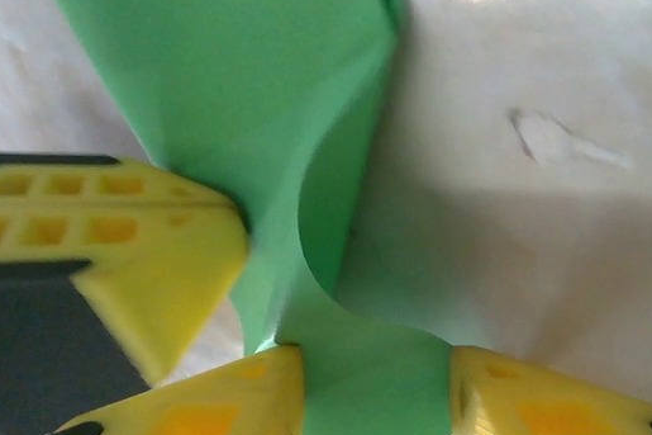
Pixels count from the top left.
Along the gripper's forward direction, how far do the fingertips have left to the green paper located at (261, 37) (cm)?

3.2

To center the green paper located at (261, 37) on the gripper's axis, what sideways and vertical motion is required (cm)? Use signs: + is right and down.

[-2.3, -5.5]

